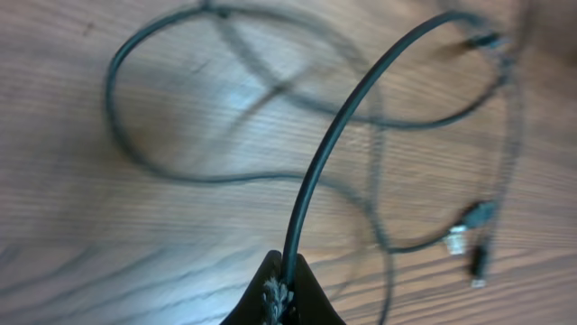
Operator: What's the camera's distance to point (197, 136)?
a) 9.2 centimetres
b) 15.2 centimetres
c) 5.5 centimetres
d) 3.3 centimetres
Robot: b
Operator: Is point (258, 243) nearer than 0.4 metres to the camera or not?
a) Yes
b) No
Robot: a
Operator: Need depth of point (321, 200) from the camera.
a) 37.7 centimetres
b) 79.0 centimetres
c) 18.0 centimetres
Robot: c
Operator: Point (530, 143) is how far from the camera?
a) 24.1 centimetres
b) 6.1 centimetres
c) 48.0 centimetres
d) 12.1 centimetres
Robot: a
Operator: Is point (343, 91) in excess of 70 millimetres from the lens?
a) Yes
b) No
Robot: a
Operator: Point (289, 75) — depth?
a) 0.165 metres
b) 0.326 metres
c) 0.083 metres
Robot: a
